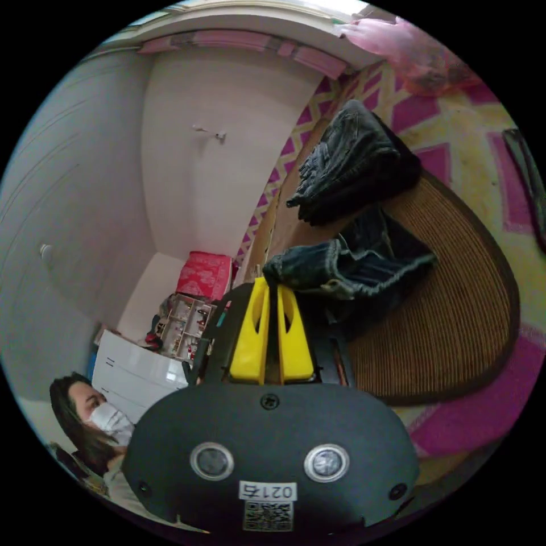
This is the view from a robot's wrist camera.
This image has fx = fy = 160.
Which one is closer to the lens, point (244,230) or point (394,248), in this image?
Point (394,248).
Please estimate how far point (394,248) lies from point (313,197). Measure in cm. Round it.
About 36 cm.
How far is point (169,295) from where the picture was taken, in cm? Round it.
About 371 cm.
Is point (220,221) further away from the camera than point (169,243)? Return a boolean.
False
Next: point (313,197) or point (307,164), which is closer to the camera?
Point (313,197).
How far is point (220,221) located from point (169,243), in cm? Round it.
About 185 cm.
